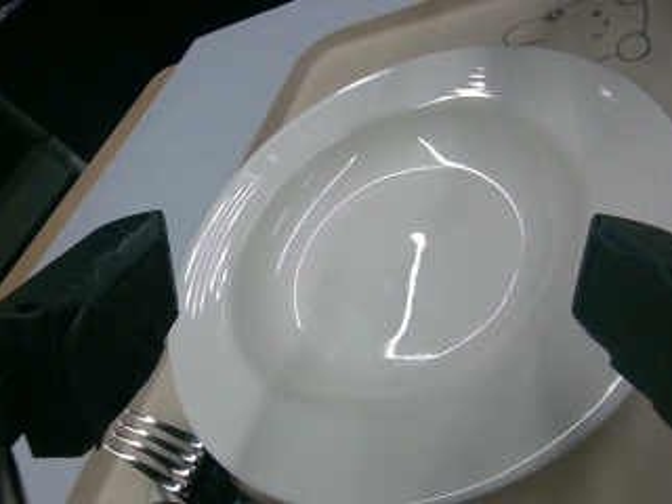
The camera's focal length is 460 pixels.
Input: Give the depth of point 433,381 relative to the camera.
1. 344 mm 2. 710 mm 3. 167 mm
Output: 3. 167 mm
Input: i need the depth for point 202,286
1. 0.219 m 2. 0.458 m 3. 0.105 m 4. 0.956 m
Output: 1. 0.219 m
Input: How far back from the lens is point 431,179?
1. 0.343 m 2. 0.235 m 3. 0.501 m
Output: 2. 0.235 m
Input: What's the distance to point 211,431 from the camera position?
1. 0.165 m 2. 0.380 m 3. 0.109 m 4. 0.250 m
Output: 1. 0.165 m
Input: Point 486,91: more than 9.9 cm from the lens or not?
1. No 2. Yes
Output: 2. Yes
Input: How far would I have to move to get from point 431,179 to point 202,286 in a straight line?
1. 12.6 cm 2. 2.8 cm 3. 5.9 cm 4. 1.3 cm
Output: 1. 12.6 cm
